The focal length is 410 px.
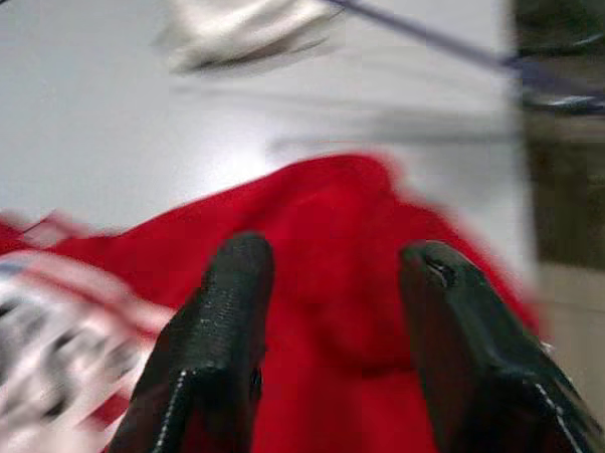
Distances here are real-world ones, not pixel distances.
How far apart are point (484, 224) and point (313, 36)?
268mm

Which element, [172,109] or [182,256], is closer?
[182,256]

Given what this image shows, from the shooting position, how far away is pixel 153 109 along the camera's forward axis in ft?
1.122

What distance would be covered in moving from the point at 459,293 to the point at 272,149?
0.755ft

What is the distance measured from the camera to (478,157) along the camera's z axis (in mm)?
254

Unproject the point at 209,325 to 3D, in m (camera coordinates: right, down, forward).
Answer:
(-0.014, 0.016, 0.063)

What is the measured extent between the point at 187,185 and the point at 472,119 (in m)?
0.201

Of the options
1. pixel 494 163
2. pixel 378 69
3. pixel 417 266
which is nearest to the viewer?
pixel 417 266

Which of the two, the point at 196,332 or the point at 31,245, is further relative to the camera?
the point at 31,245

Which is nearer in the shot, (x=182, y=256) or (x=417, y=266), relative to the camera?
(x=417, y=266)

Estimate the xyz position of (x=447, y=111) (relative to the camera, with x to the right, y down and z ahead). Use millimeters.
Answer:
(103, -81, 288)

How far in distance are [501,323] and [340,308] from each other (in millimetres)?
96

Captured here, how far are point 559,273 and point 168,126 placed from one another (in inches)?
35.30

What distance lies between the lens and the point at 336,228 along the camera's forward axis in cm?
19.1

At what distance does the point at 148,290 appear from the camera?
197 mm

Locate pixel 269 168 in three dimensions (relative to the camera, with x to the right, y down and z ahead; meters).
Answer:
(-0.022, -0.039, 0.272)

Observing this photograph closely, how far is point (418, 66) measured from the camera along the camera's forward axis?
0.330 metres

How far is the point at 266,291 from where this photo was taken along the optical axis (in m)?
0.080

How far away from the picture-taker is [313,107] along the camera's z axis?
1.027ft

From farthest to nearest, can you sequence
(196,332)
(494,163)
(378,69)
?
(378,69)
(494,163)
(196,332)

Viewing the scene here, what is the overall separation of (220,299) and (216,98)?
303 millimetres

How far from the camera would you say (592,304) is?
2.809 feet

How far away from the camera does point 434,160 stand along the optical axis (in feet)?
0.843
